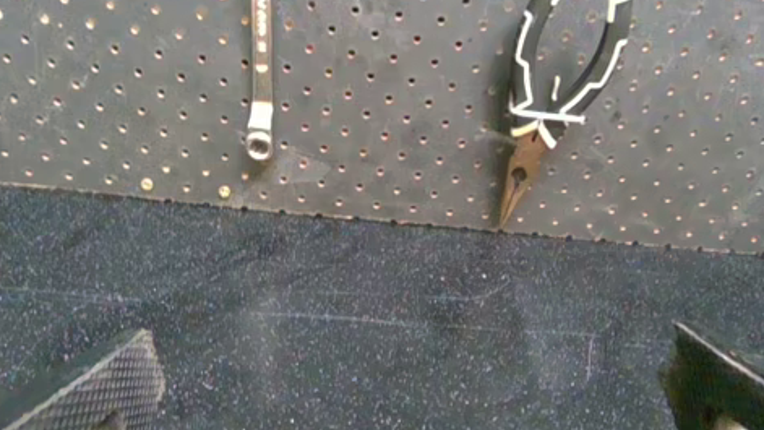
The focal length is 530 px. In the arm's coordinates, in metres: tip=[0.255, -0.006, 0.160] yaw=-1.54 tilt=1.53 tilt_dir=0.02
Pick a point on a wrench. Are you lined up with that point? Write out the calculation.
Wrench: at (261, 20)
Where the gripper would land if it went straight down: below the picture
Error right in the picture ≈ -0.096 m
Error up in the picture ≈ 0.239 m
Picture right, in the arm's axes = (cos(yaw), sin(yaw)) = (cos(-1.54), sin(-1.54)) = (0.031, -1.000)
Picture up, in the arm's axes = (-sin(yaw), cos(yaw)) = (1.000, 0.031)
Move = error right × picture right + error up × picture up = -0.096 × (0.031, -1.000) + 0.239 × (1.000, 0.031) = (0.236, 0.103) m
Target = tip + move = (0.255, -0.006) + (0.236, 0.103) = (0.491, 0.097) m
Length of the move = √(0.236² + 0.103²) = 0.257 m
Lined up (within 0.02 m)? 0.257 ≥ 0.02, so no
